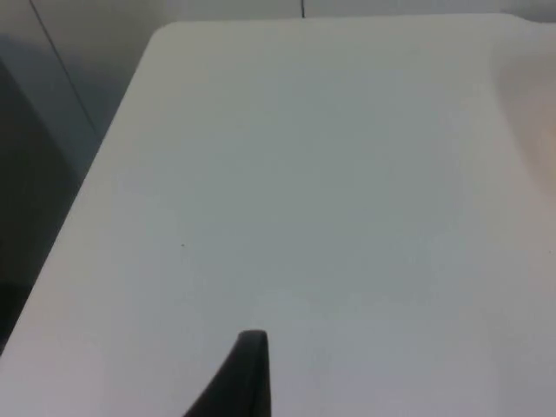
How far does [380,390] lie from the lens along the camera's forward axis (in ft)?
1.181

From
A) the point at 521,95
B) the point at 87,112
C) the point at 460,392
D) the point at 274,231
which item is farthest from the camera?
the point at 87,112

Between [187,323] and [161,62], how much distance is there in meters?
0.402

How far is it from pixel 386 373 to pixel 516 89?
386 mm

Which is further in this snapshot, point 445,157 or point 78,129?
point 78,129

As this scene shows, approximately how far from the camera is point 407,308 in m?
0.403

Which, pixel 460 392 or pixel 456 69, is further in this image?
pixel 456 69

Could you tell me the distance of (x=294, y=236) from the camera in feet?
1.511

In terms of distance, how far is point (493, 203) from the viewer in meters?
0.473

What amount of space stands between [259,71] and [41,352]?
409 mm

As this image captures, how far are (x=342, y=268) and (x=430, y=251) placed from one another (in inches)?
2.93

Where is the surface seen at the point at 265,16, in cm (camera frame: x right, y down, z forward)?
(-2.2, -28.5, 75.5)

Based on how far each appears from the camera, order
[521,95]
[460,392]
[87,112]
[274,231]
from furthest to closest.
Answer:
[87,112], [521,95], [274,231], [460,392]

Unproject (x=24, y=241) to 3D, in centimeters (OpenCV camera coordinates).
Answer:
(-58.9, 5.3, 123.5)

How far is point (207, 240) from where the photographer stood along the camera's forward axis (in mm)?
465

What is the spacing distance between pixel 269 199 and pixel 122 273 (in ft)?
0.479

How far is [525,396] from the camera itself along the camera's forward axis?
1.149ft

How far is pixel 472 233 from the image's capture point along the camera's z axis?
1.478 ft

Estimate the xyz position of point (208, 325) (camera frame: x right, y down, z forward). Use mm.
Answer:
(-55, 81, 403)

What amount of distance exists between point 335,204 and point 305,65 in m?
0.247

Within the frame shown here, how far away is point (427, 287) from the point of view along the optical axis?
16.32 inches

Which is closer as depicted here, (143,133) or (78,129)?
(143,133)

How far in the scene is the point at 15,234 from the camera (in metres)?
1.217
